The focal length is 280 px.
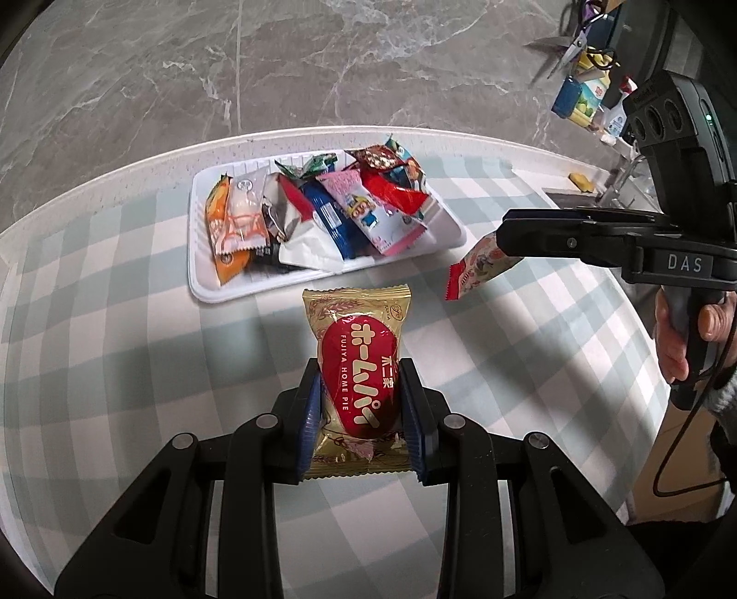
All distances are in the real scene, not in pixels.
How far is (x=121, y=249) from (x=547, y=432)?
1.826 ft

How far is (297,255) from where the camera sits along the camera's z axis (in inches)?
10.06

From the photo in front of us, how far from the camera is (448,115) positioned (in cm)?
43.3

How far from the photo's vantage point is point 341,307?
12.1 cm

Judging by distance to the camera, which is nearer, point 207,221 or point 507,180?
point 207,221

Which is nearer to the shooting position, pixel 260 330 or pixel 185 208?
pixel 260 330

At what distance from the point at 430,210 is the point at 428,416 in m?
0.313

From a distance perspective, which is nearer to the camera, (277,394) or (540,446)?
(540,446)

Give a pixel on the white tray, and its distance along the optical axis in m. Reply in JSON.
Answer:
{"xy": [202, 286], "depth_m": 0.239}

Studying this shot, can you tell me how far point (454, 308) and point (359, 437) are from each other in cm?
23.3

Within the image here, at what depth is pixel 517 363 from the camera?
274 millimetres

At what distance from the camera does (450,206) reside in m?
0.422

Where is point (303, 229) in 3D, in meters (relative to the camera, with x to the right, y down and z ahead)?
(-0.054, -0.066, 0.255)

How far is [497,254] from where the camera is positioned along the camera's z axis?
17.6 centimetres

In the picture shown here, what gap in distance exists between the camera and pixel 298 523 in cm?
15.9

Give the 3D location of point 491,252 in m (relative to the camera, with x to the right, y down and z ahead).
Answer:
(0.090, -0.033, 0.180)

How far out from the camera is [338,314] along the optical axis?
0.389ft

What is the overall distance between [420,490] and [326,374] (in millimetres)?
162
